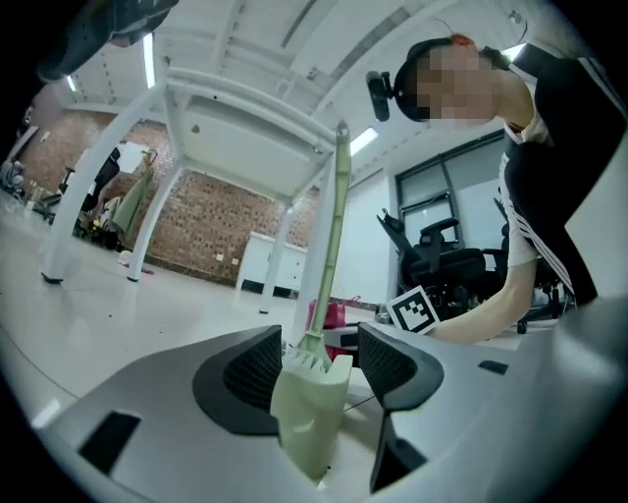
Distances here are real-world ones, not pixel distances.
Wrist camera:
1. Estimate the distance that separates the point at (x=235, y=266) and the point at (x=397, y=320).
Just about 2.40 meters.
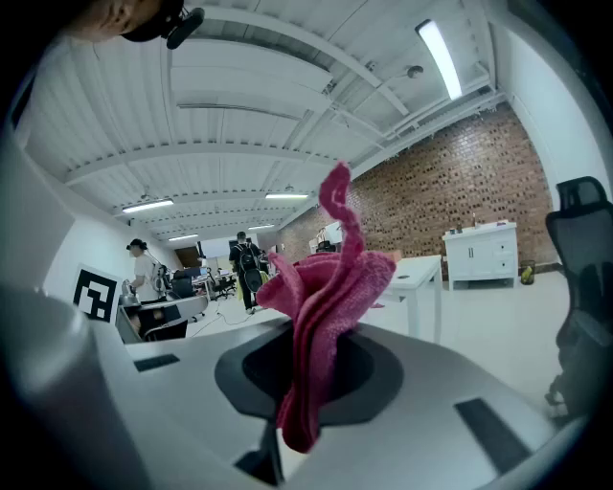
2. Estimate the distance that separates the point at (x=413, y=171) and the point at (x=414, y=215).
Just about 0.79 meters.
